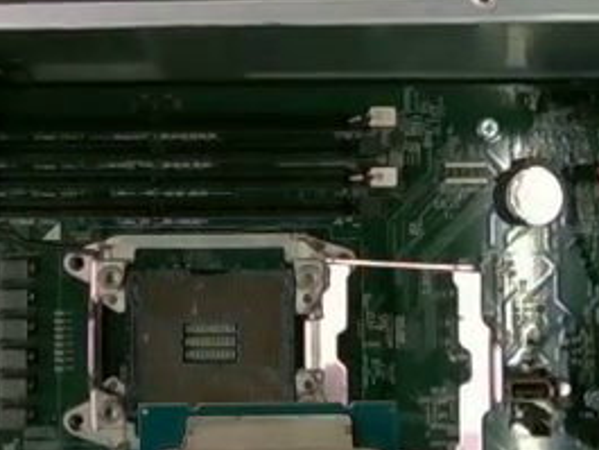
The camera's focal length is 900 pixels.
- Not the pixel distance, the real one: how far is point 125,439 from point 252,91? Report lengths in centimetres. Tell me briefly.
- About 13.0 cm apart.
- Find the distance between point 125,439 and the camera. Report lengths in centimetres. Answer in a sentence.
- The camera is 31.6 cm from point 125,439.
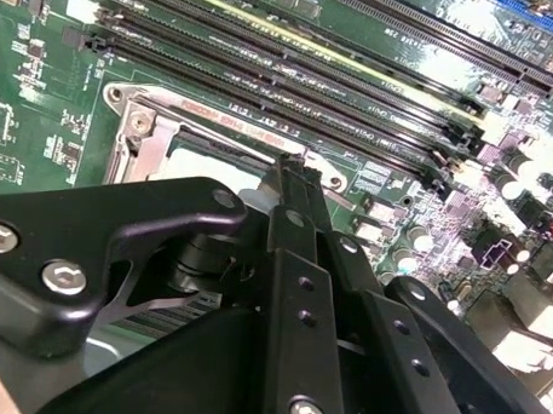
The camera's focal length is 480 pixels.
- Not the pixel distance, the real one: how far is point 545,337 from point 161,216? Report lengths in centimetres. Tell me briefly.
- About 18.4 cm apart.
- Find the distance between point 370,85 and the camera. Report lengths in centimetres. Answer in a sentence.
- The camera is 18.0 cm from point 370,85.
